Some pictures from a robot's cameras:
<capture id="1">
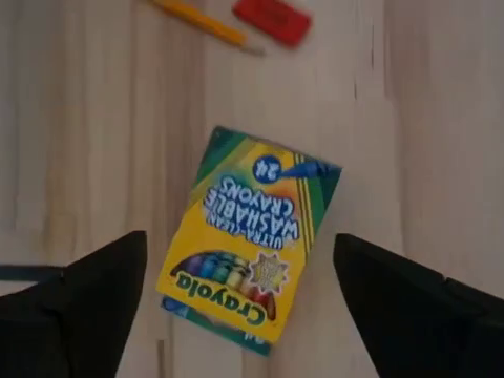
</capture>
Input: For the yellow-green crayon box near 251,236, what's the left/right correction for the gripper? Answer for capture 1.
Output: 0.8 centimeters right
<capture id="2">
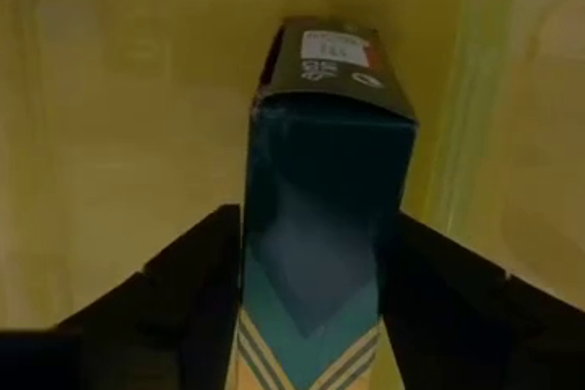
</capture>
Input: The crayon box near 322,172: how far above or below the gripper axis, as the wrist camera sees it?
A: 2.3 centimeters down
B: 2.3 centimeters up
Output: B: 2.3 centimeters up
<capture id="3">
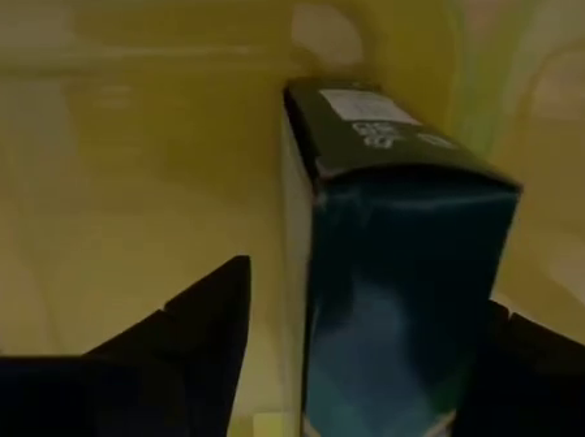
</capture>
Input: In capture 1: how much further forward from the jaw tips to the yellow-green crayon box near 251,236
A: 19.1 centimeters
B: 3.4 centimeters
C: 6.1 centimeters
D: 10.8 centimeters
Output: C: 6.1 centimeters
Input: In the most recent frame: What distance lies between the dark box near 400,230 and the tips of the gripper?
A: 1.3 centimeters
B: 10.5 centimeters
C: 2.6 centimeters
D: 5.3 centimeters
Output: D: 5.3 centimeters
